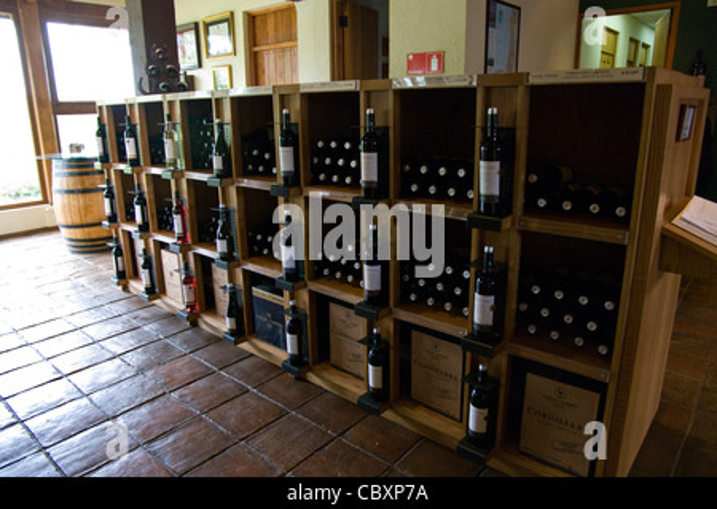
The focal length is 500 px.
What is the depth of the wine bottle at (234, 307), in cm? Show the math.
Endpoints: (231, 282), (235, 338)
Actual span: about 35.8 cm
Apparent span = sqrt((235 - 231)^2 + (338 - 282)^2) = 56 px
Depth = focal length * actual span / apparent span = 500 * 35.8 / 56 = 319.6 cm
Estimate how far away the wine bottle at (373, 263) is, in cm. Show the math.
Endpoints: (372, 223), (372, 305)
Actual span: about 37.9 cm
Apparent span = 305 - 223 = 82 px
Depth = focal length * actual span / apparent span = 500 * 37.9 / 82 = 231.1 cm
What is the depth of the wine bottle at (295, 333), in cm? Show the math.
Endpoints: (294, 300), (294, 366)
Actual span: about 36.8 cm
Apparent span = 366 - 300 = 66 px
Depth = focal length * actual span / apparent span = 500 * 36.8 / 66 = 278.8 cm
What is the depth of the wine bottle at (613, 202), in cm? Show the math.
Endpoints: (617, 187), (617, 220)
Actual span: about 12.2 cm
Apparent span = 220 - 187 = 33 px
Depth = focal length * actual span / apparent span = 500 * 12.2 / 33 = 184.8 cm
